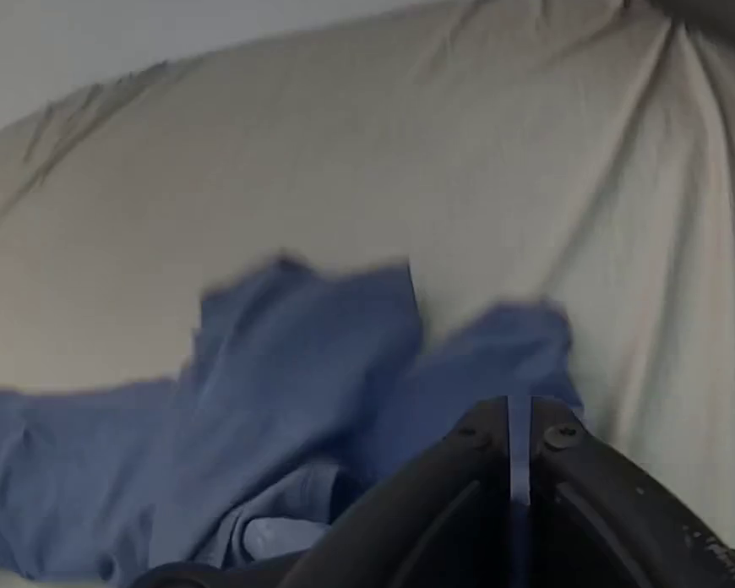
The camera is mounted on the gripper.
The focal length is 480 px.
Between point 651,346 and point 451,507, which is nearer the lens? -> point 451,507
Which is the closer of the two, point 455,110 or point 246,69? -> point 455,110
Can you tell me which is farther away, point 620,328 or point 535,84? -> point 535,84
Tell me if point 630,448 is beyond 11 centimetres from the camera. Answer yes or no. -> Yes
